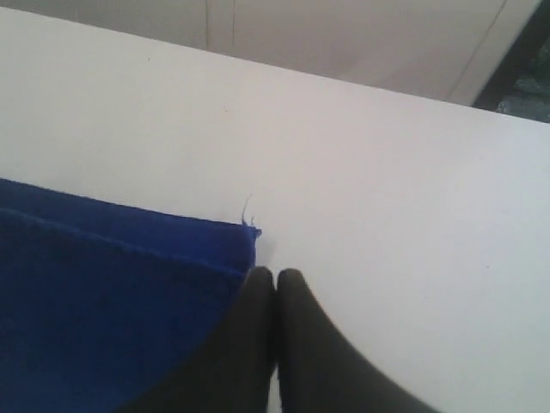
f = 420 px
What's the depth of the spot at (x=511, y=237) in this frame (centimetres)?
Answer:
41.4 cm
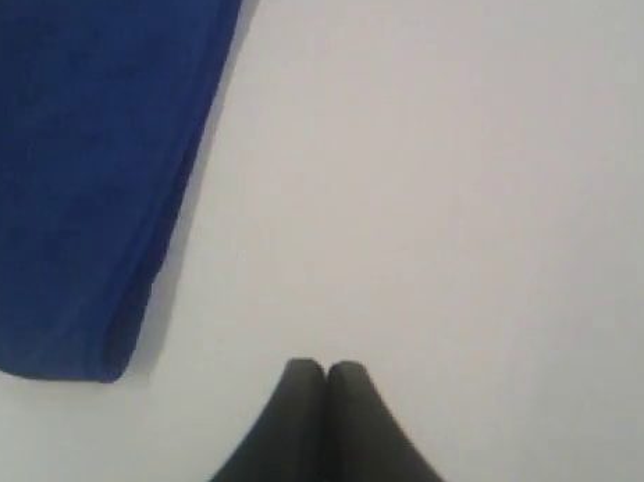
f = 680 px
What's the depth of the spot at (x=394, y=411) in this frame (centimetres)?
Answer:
21.5 cm
